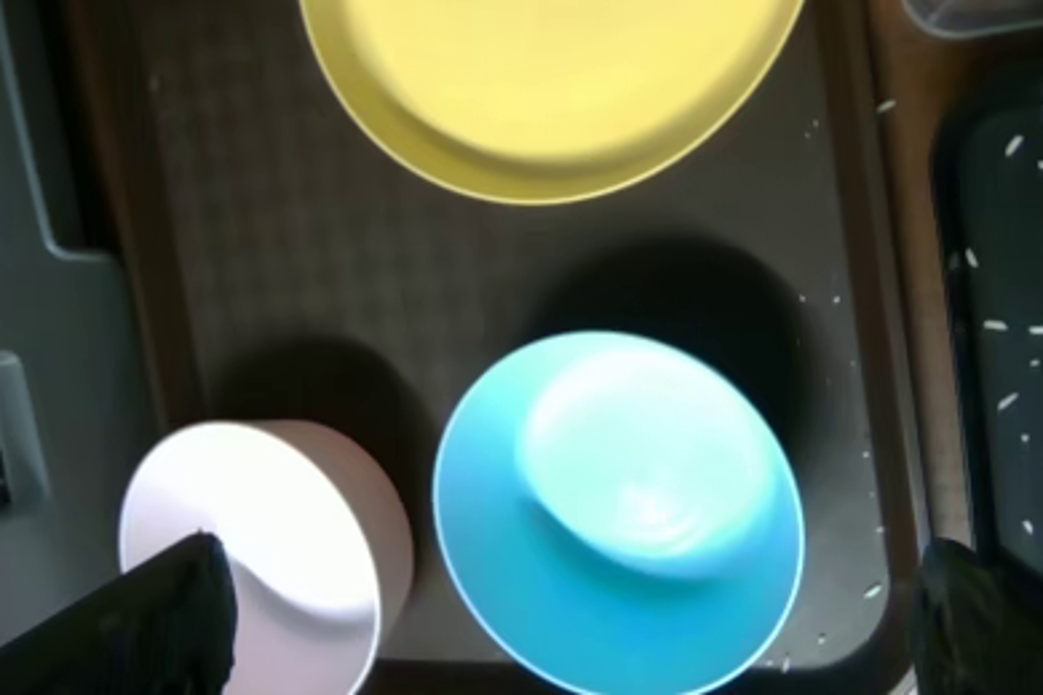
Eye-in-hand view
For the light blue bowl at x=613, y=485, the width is 12.0 cm.
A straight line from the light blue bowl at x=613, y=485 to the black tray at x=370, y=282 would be 12.3 cm long.
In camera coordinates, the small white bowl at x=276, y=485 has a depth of 35.2 cm.
